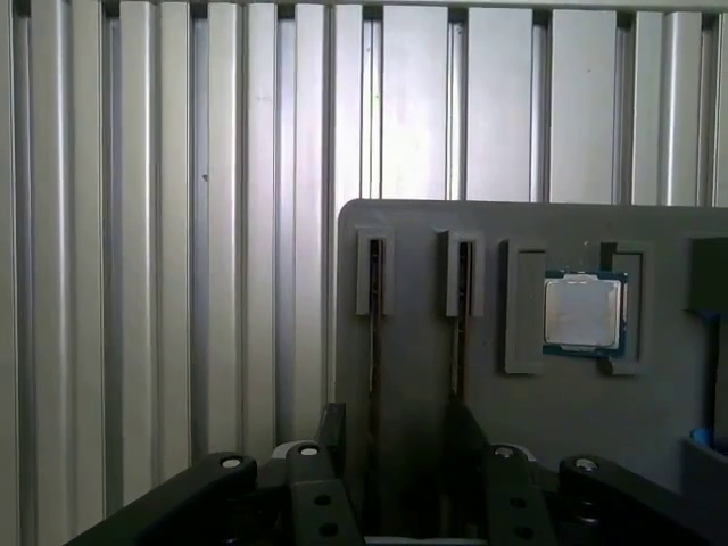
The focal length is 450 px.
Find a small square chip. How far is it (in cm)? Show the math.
Pixel: (585, 304)
Edge pixels: (584, 356), (585, 272)
Size in pixels = √((585 - 584)² + (356 - 272)²) = 84 px
Actual size ≈ 3.7 cm
Distance from the camera = focal length × actual size / size in pixels = 450 × 3.7 / 84 = 19.8 cm
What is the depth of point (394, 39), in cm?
20.4
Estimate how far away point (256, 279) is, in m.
0.207
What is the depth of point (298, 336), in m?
0.208
